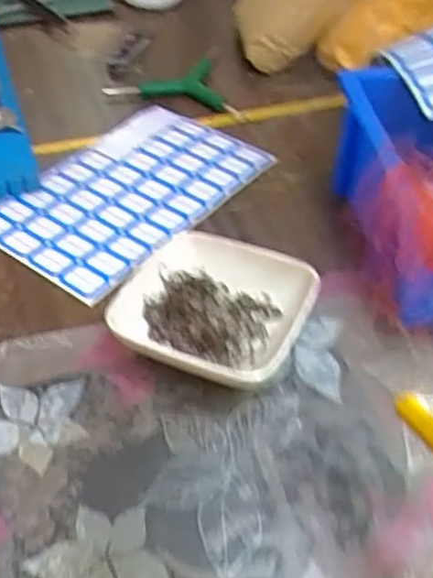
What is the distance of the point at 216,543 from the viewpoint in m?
0.286

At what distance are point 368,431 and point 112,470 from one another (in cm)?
12.9

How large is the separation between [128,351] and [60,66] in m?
0.380

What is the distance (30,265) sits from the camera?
1.369ft

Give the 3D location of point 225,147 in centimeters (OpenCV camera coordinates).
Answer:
(0.7, -11.0, 51.5)

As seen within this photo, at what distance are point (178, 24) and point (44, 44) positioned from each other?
15.0cm

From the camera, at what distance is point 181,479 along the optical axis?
0.308 metres

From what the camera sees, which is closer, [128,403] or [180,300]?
[128,403]

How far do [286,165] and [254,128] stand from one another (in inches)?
2.42

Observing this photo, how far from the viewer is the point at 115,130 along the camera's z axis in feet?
1.720

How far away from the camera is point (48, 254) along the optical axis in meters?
0.424

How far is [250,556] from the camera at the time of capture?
0.925 feet

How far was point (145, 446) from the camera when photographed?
0.321 meters

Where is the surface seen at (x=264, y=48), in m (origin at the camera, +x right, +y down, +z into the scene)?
(0.042, -0.214, 0.591)

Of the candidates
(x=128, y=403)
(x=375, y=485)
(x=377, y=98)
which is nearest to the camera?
(x=375, y=485)

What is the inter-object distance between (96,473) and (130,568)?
1.95 inches

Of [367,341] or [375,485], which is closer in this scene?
[375,485]

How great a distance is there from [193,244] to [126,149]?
14.0 cm

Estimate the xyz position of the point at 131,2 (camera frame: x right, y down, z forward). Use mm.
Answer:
(-91, -305, 708)

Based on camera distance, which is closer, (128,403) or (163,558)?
(163,558)

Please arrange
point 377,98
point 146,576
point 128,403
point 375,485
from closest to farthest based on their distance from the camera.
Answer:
point 146,576 < point 375,485 < point 128,403 < point 377,98

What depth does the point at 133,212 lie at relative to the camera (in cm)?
45.9

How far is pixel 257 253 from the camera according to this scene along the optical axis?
1.294 ft
